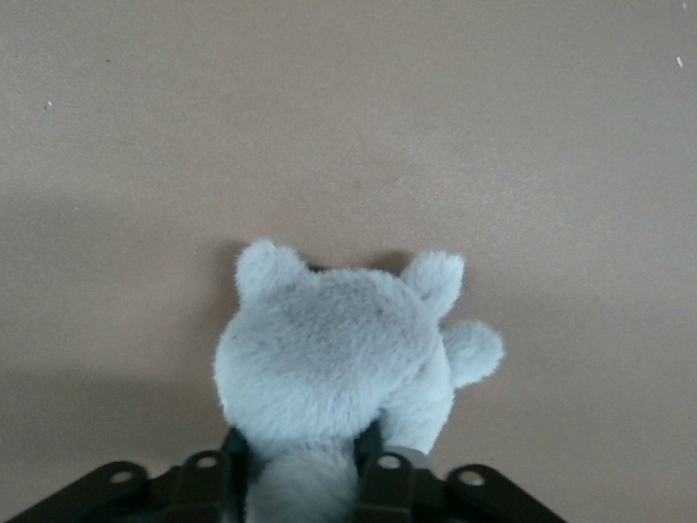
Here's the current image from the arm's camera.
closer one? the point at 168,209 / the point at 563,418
the point at 168,209
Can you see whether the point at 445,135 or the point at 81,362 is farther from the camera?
the point at 445,135
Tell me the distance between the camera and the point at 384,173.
19.0 cm
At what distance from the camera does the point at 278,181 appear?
18.1 cm
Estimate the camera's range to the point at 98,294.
16.9 cm
